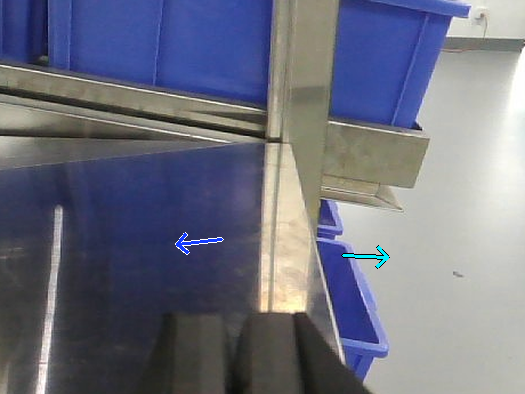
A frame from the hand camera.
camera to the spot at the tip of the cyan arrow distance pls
Maybe 2019 mm.
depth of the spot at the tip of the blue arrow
Roughly 420 mm from the viewpoint.
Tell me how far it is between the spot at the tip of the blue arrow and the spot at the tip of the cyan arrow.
Somewhere around 1685 mm.
